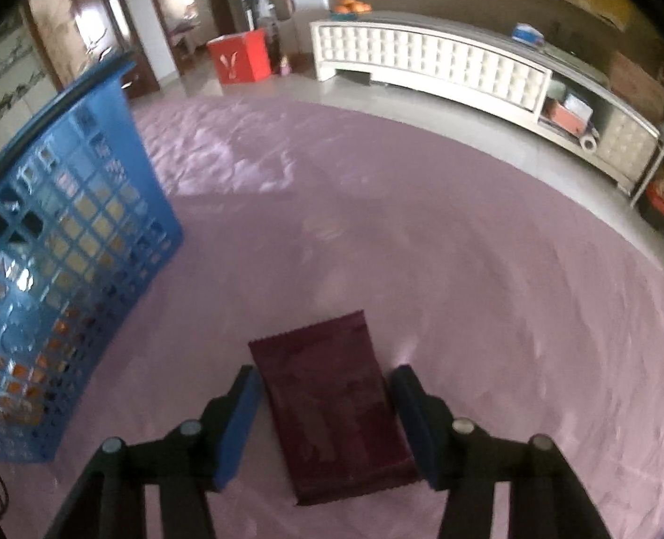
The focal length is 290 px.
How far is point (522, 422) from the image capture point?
0.092 meters

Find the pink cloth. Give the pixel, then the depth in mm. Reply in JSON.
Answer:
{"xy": [465, 260], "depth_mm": 139}

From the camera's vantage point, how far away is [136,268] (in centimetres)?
13.5

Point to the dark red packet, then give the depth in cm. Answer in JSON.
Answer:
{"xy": [336, 413], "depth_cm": 10.0}

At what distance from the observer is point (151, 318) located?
0.448 ft

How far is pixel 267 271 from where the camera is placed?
145 mm

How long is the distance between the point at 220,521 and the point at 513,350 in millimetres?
153

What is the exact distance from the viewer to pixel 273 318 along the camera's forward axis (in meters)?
0.131

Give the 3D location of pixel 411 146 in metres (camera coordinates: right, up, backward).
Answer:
(0.060, 0.094, -0.198)

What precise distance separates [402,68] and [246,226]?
1.364 meters

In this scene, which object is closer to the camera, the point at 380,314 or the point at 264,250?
the point at 380,314

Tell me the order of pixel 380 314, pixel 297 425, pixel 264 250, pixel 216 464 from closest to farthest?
pixel 216 464 < pixel 297 425 < pixel 380 314 < pixel 264 250

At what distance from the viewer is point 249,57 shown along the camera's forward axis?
4.299 feet

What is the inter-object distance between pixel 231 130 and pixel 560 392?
12.34 inches

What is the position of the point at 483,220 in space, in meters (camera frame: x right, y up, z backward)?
(0.090, 0.031, -0.153)

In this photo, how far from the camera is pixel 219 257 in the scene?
6.08 inches

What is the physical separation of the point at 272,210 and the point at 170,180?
114 millimetres

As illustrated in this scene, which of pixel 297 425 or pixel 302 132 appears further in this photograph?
pixel 302 132

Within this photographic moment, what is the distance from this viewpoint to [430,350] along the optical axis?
11.6 cm
